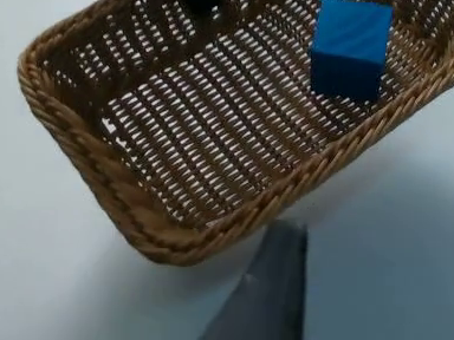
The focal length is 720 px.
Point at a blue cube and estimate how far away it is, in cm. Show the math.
Position in the image: (349, 47)
Edges: (341, 96), (356, 1)
Size in the image = sqrt((356 - 341)^2 + (96 - 1)^2) = 96 px
True size: about 6.4 cm
Depth = focal length * true size / size in the image = 720 * 6.4 / 96 = 48.0 cm
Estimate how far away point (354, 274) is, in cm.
51.0
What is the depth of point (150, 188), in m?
0.45
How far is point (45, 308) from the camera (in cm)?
48.3
